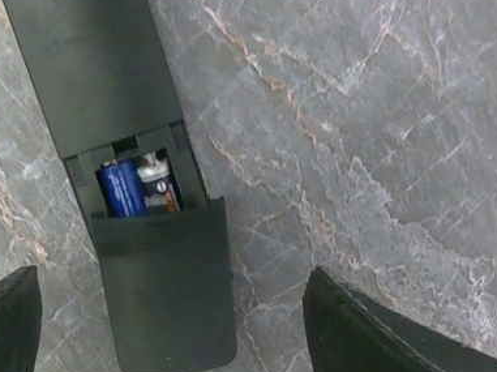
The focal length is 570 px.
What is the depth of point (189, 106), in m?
0.17
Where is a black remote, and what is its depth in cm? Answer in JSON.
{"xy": [77, 43], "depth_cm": 15.3}
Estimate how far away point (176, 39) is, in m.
0.17
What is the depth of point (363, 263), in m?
0.19
